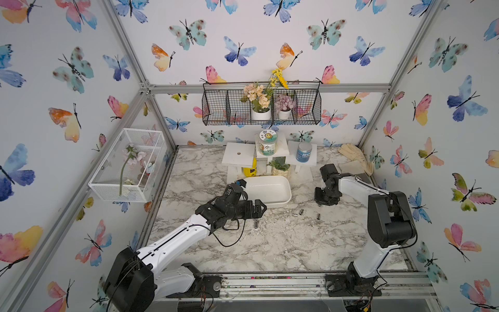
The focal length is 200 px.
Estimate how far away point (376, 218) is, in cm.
50.2
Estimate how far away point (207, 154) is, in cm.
120.3
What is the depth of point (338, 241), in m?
0.871
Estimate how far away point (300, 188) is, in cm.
104.9
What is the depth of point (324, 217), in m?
0.937
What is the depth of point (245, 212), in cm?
70.8
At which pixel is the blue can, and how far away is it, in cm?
(304, 149), 89.9 cm
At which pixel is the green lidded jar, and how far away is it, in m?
(267, 138), 0.830 m
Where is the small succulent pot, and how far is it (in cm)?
(278, 169), 99.6 cm
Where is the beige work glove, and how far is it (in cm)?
(351, 150), 120.5 cm
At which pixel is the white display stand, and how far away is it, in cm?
(240, 159), 96.4 cm
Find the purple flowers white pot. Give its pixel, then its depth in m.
(283, 104), 0.912 m
